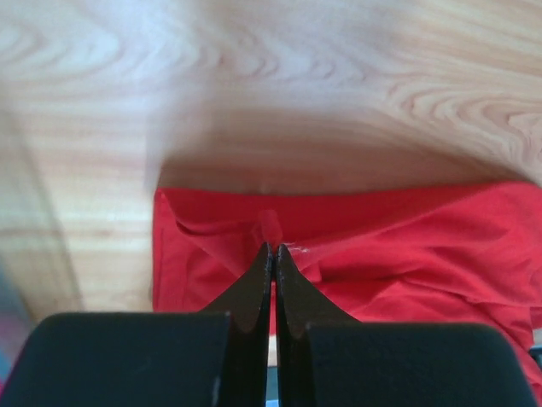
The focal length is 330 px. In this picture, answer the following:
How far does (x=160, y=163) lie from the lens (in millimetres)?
194

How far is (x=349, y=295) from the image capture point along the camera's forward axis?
29.4 centimetres

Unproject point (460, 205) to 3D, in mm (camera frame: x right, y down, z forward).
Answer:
(148, 1, 256)

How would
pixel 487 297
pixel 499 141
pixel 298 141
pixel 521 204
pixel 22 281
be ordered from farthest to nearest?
1. pixel 487 297
2. pixel 521 204
3. pixel 22 281
4. pixel 499 141
5. pixel 298 141

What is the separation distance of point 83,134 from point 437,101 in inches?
7.78

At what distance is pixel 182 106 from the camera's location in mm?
172

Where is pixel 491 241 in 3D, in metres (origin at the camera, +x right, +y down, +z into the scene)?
(0.196, 0.034, 0.290)

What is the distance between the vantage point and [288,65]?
165 millimetres

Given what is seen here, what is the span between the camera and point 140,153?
0.187 metres

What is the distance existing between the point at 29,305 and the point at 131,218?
13.6cm

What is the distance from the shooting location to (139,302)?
0.945 ft

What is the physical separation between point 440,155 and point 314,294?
17.6 centimetres

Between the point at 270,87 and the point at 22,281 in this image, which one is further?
the point at 22,281

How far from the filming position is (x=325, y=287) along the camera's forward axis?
0.293 m

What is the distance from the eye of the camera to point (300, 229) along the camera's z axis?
221 millimetres

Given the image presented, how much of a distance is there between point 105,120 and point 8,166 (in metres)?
0.063

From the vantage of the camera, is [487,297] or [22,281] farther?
[487,297]

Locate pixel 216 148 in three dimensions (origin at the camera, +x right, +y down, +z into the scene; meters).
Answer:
(-0.031, -0.031, 0.192)

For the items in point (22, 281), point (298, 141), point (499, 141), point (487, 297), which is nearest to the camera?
point (298, 141)

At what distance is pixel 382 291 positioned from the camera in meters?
0.300

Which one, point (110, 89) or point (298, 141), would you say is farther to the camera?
point (298, 141)

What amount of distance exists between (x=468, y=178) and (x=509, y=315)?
9.81 inches

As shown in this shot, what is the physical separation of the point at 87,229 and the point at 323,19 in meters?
0.190
